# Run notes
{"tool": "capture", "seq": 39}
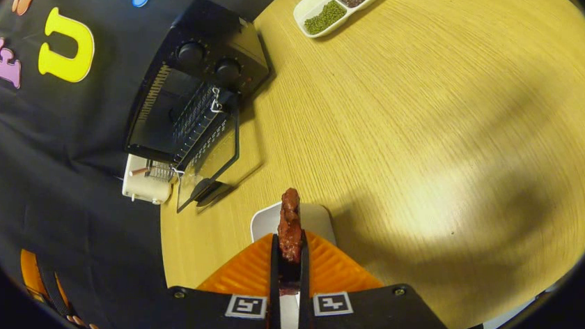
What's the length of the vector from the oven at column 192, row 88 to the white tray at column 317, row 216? 48.7 cm
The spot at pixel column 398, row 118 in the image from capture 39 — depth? 17.2 cm
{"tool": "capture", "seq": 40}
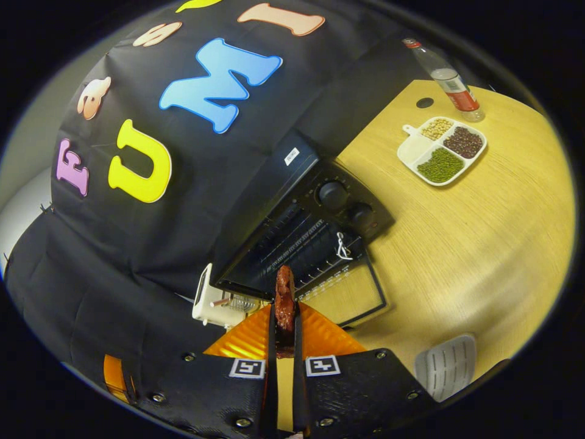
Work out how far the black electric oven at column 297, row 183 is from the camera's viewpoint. 22.7 cm
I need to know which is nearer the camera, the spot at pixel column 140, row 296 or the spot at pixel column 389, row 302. the spot at pixel column 389, row 302
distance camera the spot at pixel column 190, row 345 84.8 cm
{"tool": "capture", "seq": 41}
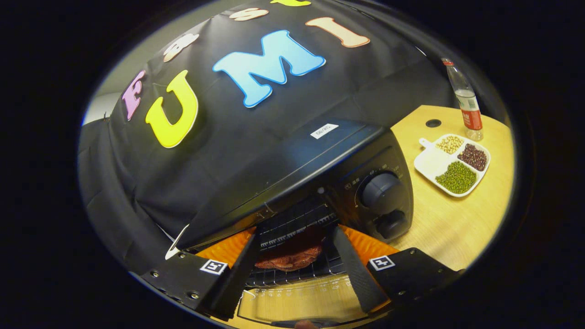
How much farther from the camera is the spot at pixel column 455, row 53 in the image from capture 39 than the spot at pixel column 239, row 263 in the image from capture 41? 6.1 cm
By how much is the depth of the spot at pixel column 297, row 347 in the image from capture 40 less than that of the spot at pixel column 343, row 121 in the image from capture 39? 13.9 cm
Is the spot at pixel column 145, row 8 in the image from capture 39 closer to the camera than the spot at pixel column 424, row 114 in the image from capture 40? no
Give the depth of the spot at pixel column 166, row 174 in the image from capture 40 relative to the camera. 55.6 cm
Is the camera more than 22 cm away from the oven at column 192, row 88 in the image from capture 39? yes
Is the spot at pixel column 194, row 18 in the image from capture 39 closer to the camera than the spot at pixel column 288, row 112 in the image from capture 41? yes
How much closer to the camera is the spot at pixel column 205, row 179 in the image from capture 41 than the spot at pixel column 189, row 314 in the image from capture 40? 35.6 cm
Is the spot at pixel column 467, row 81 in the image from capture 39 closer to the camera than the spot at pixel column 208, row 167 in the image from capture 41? yes
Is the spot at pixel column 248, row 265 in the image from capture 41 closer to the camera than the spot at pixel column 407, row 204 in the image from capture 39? yes
